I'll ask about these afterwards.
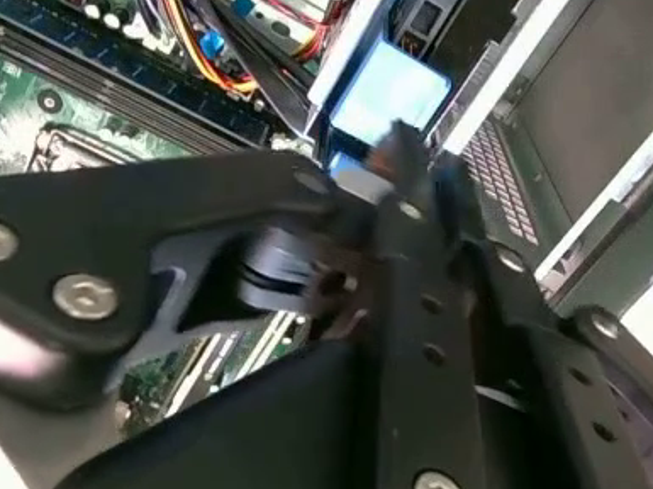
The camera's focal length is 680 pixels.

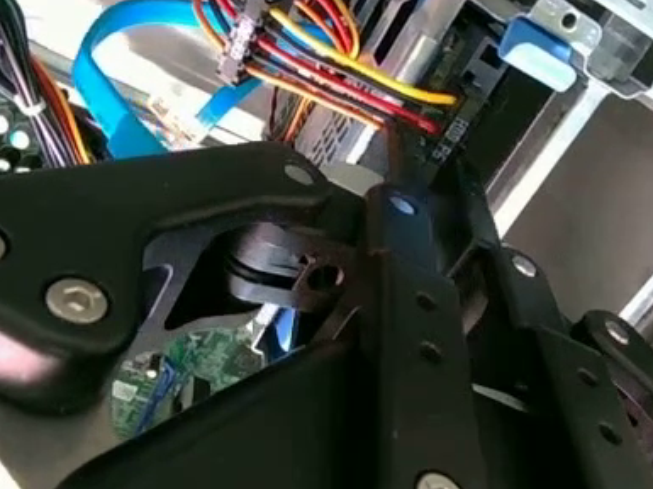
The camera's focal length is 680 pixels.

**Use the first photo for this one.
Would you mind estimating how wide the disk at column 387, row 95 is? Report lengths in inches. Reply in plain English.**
Somewhere near 1 inch.

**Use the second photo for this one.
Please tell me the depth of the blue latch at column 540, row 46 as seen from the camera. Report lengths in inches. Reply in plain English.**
5 inches or so.

